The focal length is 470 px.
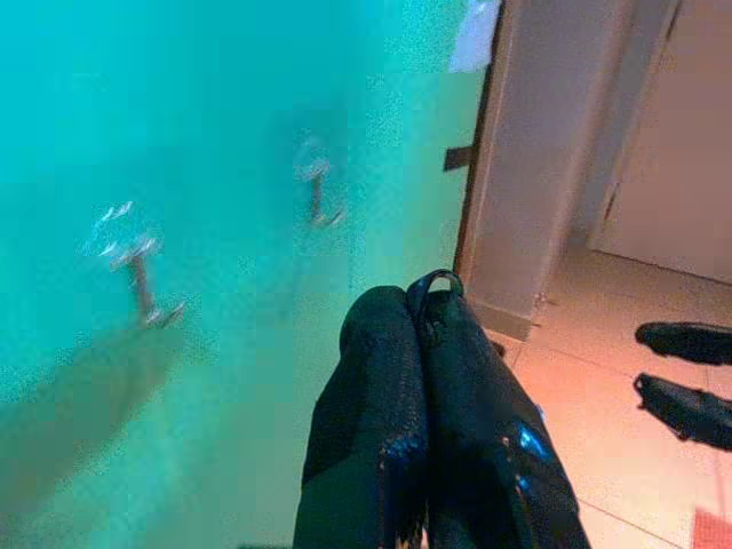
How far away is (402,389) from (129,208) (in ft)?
0.34

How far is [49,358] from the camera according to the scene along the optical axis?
124mm

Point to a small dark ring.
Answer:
[438, 281]

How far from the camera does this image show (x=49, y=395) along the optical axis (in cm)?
12.7

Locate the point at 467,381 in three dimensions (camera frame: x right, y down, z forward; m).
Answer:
(0.014, 0.015, 0.065)

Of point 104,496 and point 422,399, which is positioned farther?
point 104,496

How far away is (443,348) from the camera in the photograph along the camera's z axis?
7.2 centimetres

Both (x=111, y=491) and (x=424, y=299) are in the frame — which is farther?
(x=111, y=491)

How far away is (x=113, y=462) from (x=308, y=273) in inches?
4.43

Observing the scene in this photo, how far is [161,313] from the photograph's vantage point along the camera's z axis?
154 mm

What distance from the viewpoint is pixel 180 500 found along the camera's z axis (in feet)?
0.61

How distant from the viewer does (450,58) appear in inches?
12.06

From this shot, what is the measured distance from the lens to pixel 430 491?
0.204 ft

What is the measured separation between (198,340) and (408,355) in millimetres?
122

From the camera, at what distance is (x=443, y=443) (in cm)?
6.1

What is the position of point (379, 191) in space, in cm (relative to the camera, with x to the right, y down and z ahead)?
(0.6, -4.8, 27.5)

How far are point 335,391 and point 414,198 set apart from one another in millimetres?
268

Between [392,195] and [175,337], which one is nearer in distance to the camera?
[175,337]
